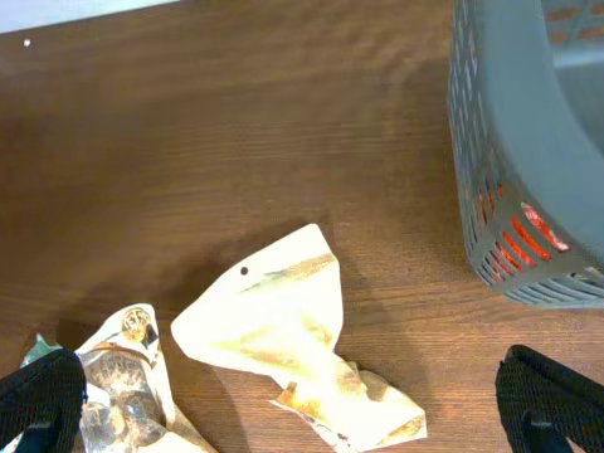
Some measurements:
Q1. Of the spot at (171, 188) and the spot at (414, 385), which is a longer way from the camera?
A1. the spot at (171, 188)

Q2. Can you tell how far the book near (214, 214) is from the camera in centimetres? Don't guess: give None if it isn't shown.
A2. None

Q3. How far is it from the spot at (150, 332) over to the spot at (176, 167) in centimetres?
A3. 19.0 centimeters

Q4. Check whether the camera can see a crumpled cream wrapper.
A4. yes

